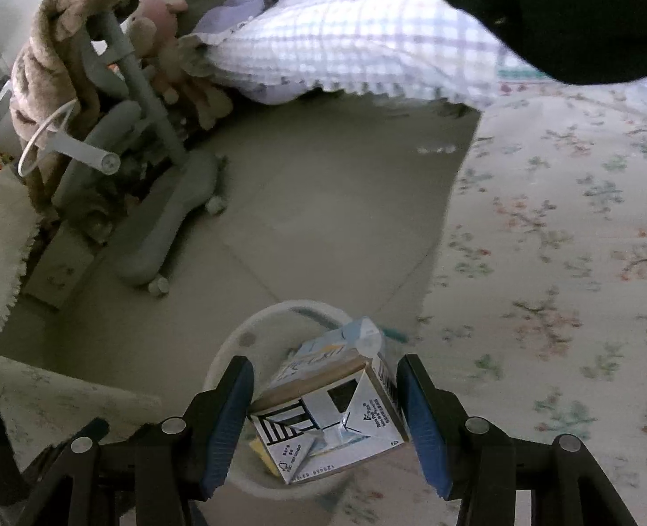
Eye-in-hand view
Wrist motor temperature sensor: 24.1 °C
Q1. distance from camera to the bin at column 242, row 342? [mm]
A1. 309mm

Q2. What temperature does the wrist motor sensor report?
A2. 24.1 °C

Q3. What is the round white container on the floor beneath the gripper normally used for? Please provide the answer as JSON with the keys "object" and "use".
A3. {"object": "round white bin", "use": "holding discarded waste"}

Q4. What's the depth of the spot at column 330, row 413 in this frame? [mm]
A4. 93mm

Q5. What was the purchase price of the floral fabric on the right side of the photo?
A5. Cannot be determined from the photo.

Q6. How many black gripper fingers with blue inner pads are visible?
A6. Two.

